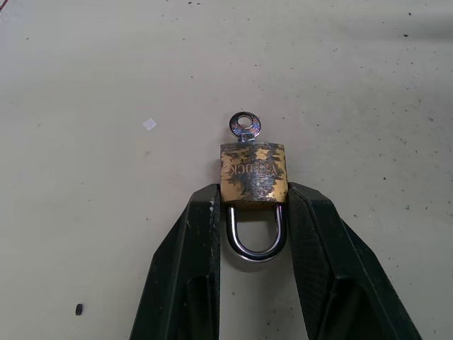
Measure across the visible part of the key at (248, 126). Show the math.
Real span ≈ 1.3 cm
Edges: (229, 126), (260, 126)
Span in pixels = 260 − 229 = 31 px
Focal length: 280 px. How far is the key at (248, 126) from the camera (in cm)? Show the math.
Depth = focal length × real span ÷ span in pixels = 280 × 1.3 ÷ 31 = 11.7 cm
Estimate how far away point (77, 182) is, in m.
0.110
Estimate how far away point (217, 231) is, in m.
0.086
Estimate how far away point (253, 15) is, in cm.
14.7
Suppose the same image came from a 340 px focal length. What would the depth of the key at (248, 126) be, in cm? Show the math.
Depth = focal length × real span ÷ span in pixels = 340 × 1.3 ÷ 31 = 14.3 cm
